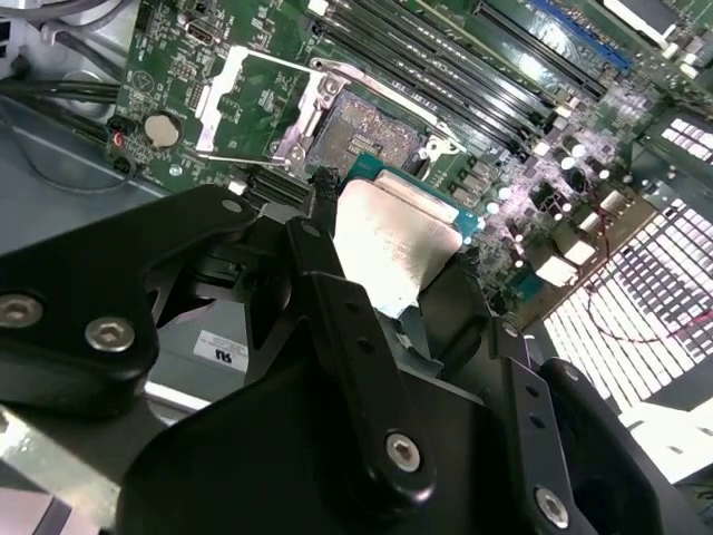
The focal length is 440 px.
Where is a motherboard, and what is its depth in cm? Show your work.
Location: (514, 105)
Edge pixels: (109, 156), (628, 156)
Apparent span = 628 − 109 = 519 px
Real span ≈ 32.9 cm
Distance = focal length × real span / apparent span = 440 × 32.9 / 519 = 27.9 cm
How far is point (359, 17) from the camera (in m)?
0.231
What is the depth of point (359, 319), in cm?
8.3
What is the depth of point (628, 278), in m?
0.258
